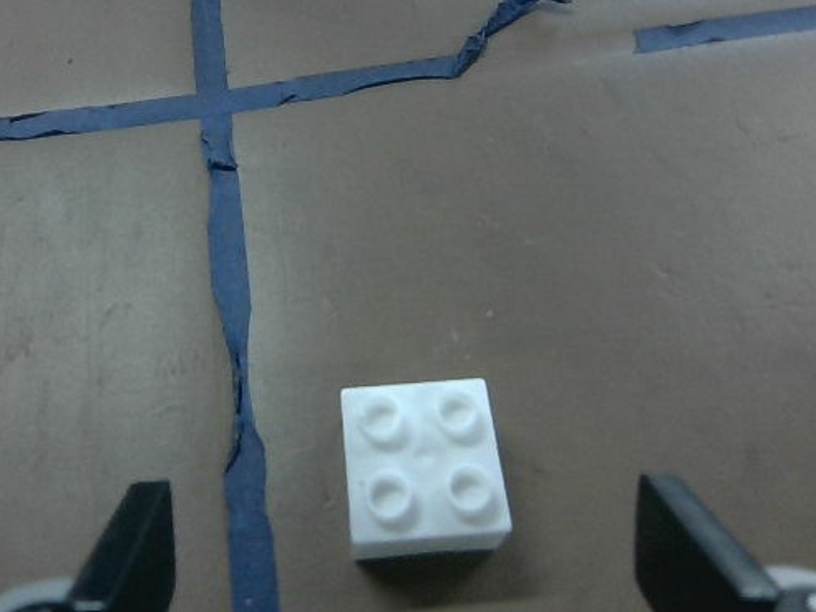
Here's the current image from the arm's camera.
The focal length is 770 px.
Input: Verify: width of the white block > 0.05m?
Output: No.
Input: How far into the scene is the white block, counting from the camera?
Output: About 0.153m.
